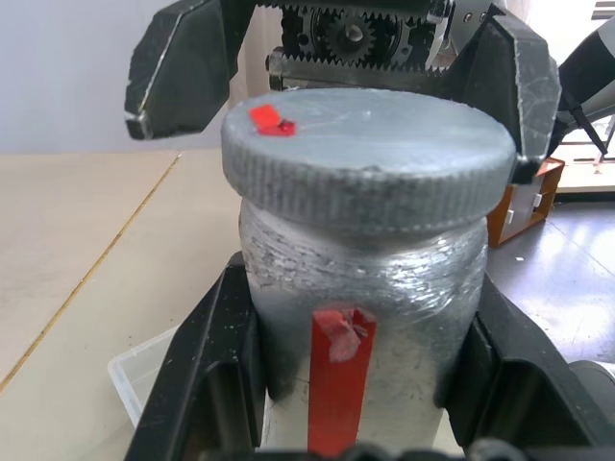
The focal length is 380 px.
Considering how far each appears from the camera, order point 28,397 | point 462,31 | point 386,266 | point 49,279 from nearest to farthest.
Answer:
1. point 386,266
2. point 462,31
3. point 28,397
4. point 49,279

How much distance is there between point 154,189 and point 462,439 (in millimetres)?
533

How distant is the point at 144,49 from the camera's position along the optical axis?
70 millimetres

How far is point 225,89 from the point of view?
0.352 ft

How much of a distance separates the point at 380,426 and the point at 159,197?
496mm

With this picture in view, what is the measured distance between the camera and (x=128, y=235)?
0.427m

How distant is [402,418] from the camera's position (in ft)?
0.228

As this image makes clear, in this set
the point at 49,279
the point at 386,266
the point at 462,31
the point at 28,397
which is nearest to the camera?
the point at 386,266

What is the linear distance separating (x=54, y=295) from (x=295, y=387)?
360 millimetres

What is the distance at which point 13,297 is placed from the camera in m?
0.342

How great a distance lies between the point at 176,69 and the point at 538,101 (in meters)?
0.065

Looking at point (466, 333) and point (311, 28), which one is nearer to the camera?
point (466, 333)

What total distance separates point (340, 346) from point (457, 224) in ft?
0.083

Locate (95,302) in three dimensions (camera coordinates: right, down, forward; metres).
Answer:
(-0.189, 0.063, 0.335)

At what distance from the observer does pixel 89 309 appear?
0.326 metres

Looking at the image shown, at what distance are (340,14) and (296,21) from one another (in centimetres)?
1.4

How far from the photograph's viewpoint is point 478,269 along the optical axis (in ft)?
0.201

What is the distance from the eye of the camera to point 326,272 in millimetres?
56

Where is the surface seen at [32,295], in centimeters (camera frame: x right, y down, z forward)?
(-25.3, 5.8, 34.3)

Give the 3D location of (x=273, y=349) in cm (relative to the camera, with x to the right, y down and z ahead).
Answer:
(-0.6, 2.1, 6.8)

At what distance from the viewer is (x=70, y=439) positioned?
0.225 m

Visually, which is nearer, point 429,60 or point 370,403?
point 370,403

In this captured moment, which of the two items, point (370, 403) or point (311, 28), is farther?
point (311, 28)
